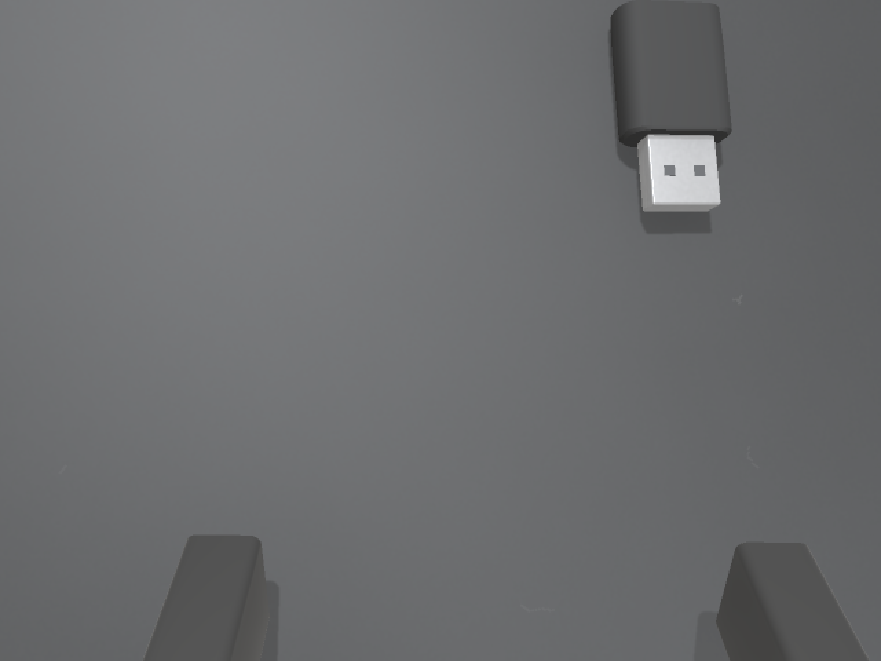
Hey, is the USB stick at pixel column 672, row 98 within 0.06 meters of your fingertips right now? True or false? false
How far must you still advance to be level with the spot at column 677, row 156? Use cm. 5.0 centimeters
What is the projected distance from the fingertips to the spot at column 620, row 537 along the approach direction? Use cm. 1.6 centimeters
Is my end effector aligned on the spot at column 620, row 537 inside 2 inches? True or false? true
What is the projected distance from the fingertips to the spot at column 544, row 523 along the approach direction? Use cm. 1.6 centimeters
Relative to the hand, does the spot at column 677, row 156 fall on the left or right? right
